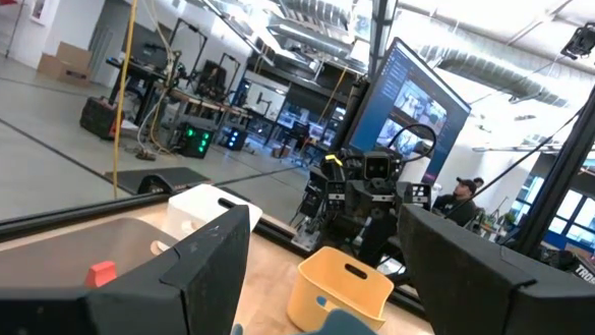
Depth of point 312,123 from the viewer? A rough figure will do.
18 ft or so.
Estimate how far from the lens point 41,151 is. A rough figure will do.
The depth is 9 ft.
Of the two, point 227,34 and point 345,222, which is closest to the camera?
Point 345,222, I think.
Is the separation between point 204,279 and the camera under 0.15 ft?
no
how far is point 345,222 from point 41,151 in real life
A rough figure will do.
It's about 10 ft.
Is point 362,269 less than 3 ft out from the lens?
yes
